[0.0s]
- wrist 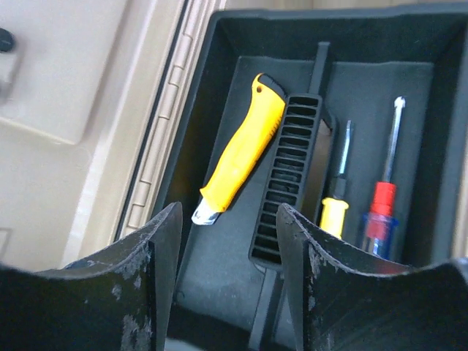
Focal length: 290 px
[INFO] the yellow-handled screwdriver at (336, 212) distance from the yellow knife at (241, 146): 9.4 centimeters
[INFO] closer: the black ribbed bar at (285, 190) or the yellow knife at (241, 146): the black ribbed bar
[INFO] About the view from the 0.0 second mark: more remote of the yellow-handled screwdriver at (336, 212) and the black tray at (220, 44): the black tray
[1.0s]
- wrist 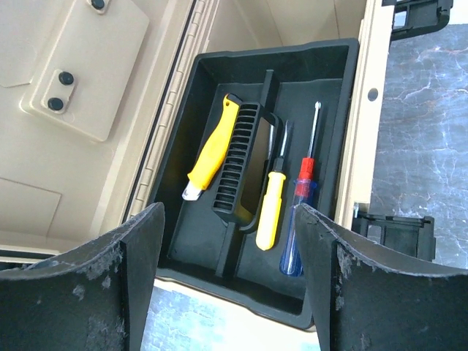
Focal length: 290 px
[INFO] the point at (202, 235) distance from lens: 34.4 centimeters
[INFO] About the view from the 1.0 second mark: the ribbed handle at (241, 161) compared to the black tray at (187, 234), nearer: the ribbed handle
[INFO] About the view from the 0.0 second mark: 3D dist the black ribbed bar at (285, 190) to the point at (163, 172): 10.7 centimeters
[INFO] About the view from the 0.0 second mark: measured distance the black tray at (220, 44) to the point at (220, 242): 18.1 centimeters
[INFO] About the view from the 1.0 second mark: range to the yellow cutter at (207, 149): 35.6 centimeters
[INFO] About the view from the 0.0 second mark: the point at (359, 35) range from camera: 22.4 centimeters
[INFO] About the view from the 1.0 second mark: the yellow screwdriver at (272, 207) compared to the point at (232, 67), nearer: the yellow screwdriver at (272, 207)
